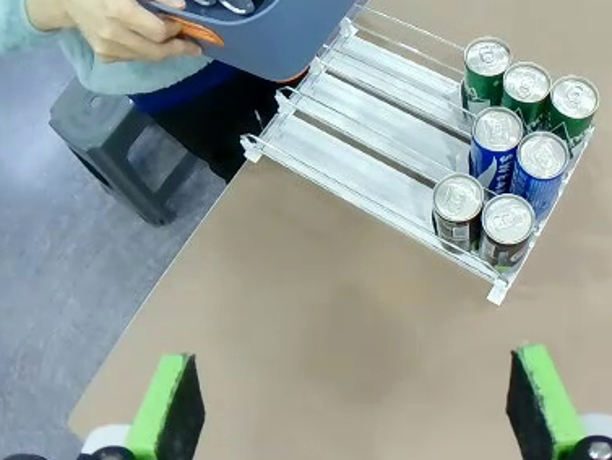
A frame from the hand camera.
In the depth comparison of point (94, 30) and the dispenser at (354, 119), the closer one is point (94, 30).
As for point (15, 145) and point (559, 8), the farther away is point (15, 145).
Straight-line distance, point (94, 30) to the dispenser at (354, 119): 0.4 m.
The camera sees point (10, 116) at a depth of 2.2 m.
